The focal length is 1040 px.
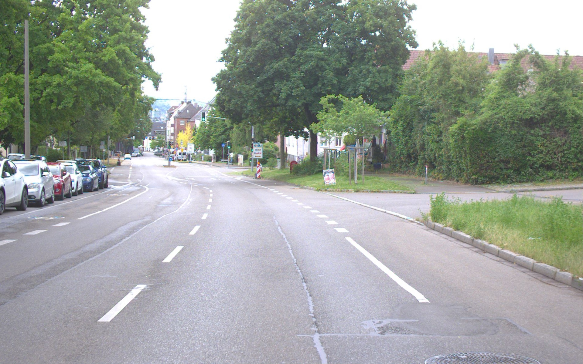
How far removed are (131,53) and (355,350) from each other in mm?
51099

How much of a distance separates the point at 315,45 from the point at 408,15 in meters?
7.33

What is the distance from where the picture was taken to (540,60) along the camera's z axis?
48.2 m

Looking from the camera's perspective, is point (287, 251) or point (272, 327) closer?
point (272, 327)

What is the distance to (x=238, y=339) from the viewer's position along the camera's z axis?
9096 millimetres

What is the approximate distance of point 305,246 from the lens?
63.2ft

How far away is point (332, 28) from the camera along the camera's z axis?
71.2 metres

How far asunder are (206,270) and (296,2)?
61682 mm

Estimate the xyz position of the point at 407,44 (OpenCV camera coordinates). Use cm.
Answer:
(800, -901, 7043)

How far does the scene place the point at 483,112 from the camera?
5108 cm

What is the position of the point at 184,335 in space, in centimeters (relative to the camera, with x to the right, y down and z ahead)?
(-93, 138, 922)

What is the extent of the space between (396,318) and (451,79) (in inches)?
1683

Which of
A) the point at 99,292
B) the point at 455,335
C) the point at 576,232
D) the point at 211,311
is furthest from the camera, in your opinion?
the point at 576,232

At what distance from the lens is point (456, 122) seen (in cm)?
5275

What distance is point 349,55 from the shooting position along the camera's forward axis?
7004 cm

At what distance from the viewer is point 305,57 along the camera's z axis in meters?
69.3

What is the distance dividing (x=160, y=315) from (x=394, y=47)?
61029mm

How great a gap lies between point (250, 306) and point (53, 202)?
25.4 metres

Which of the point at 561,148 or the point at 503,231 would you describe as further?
the point at 561,148

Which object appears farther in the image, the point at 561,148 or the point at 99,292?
the point at 561,148

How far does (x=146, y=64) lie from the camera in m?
61.1

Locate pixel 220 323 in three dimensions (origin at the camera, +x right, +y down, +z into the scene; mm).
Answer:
(-658, 1380, 9967)

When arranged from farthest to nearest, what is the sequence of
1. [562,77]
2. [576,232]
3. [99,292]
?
1. [562,77]
2. [576,232]
3. [99,292]
